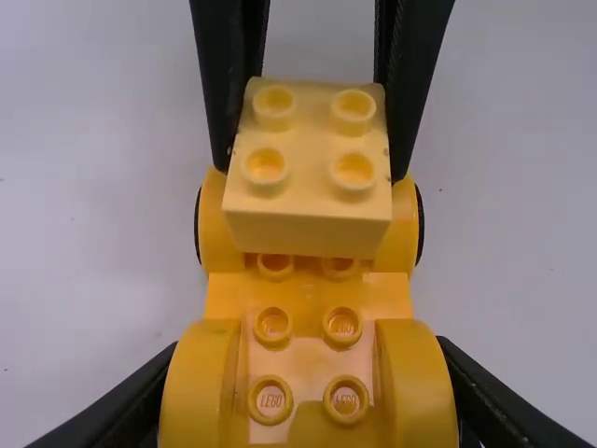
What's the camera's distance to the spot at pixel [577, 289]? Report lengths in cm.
approx. 11.3 cm
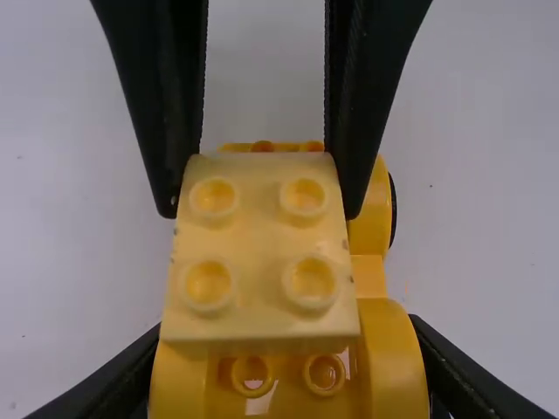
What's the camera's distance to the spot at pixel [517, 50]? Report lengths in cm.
approx. 17.7 cm
